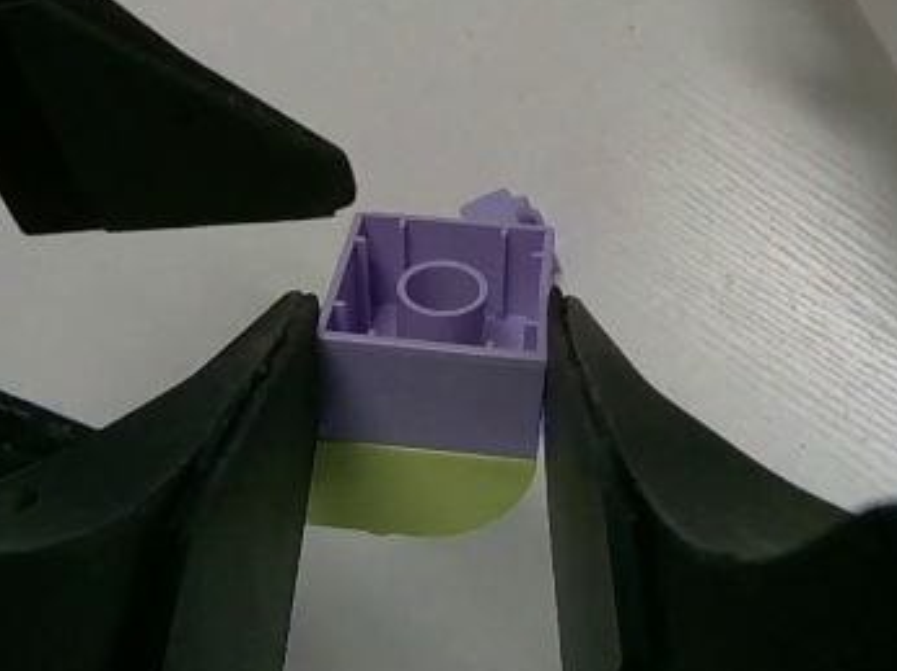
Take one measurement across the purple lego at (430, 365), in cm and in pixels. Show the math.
Actual size ≈ 3.6 cm
Edges: (422, 447), (445, 218)
Size in pixels = √((445 - 422)² + (447 - 218)²) = 230 px
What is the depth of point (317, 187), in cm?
20.2
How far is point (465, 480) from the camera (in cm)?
14.9
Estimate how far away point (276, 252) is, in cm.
44.1
